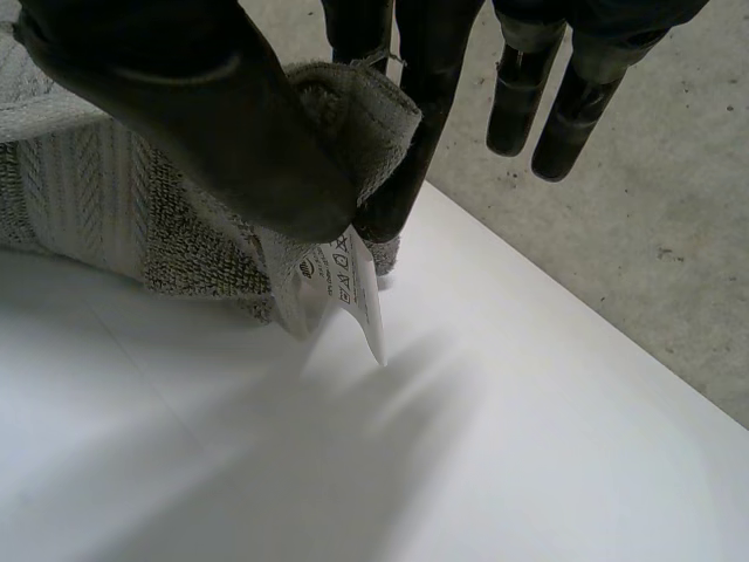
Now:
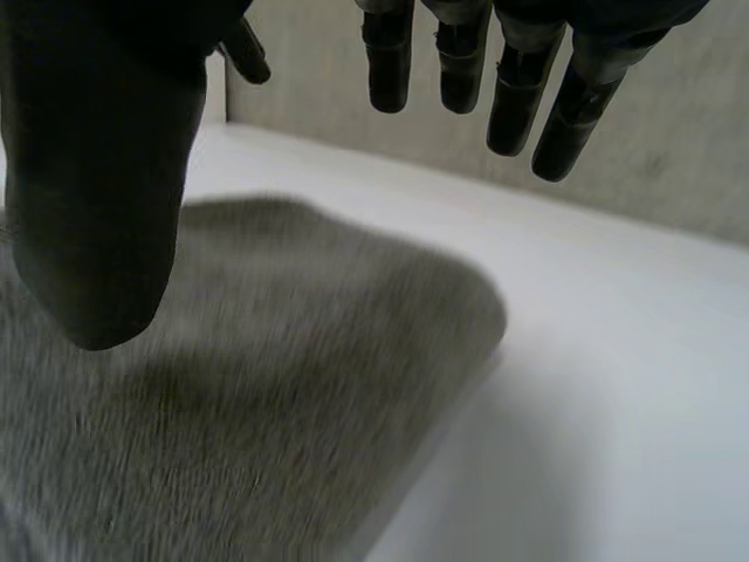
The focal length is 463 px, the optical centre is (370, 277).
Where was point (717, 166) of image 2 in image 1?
[651, 118]
